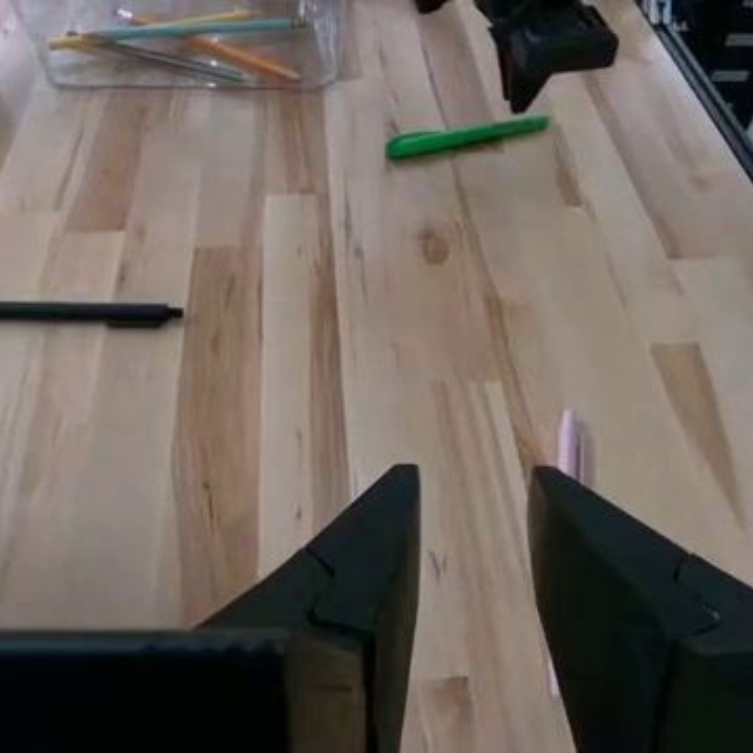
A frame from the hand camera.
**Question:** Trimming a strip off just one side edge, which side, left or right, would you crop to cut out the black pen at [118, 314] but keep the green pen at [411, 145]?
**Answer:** Left

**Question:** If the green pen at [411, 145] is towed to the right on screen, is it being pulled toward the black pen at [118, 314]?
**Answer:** No

